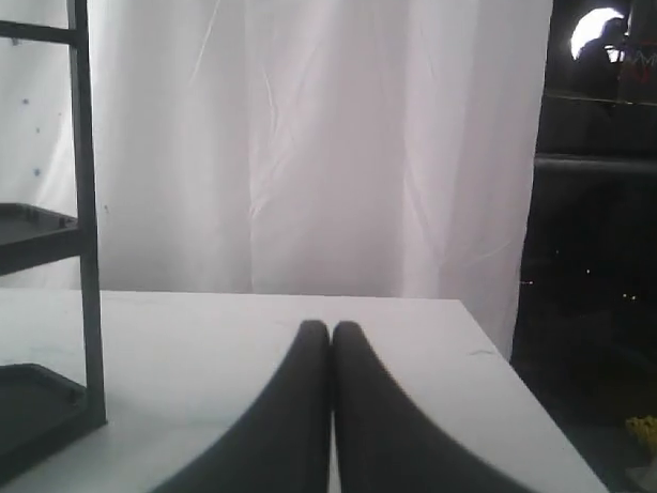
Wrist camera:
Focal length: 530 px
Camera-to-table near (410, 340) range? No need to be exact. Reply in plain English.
I'd estimate 67 cm.

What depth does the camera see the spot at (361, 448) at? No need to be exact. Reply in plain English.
It's 7 cm away.

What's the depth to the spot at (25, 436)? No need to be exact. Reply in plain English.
44 cm or so.

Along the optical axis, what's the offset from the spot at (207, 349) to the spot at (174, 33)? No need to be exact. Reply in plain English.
The spot at (174, 33) sits 13 cm further back.

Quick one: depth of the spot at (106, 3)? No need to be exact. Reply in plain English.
I'd say 73 cm.

